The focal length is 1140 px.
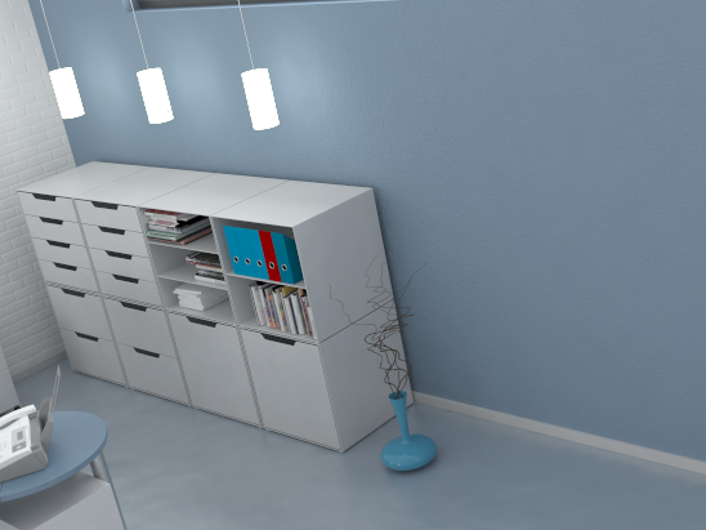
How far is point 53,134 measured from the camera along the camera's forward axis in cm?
704

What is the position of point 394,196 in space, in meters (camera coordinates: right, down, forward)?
(0.20, -0.32, 5.33)

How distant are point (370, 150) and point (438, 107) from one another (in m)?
0.51

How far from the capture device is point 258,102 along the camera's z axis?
527cm

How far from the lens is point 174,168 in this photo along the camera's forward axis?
647cm

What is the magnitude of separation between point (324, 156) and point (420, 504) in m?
1.75

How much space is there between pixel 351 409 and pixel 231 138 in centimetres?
159

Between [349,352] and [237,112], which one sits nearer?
[349,352]

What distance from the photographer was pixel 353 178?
548cm

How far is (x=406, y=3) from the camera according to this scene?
15.9 feet

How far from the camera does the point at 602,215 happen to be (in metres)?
4.54

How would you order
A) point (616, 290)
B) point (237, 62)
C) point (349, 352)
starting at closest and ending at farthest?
1. point (616, 290)
2. point (349, 352)
3. point (237, 62)

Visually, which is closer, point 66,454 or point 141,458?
point 66,454

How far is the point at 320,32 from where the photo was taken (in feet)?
17.3

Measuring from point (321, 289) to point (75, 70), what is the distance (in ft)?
8.12

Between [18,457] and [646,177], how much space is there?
8.29 feet

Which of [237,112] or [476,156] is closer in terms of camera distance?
[476,156]

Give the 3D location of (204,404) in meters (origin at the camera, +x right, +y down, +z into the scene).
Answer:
(-0.78, 0.74, 6.11)

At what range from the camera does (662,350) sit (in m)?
4.58

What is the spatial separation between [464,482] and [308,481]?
0.74m

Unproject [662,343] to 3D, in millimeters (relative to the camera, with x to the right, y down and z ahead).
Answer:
(1262, 320, 4568)

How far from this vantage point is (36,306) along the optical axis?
7093mm

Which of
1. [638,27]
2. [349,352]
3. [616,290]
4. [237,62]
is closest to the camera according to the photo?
[638,27]
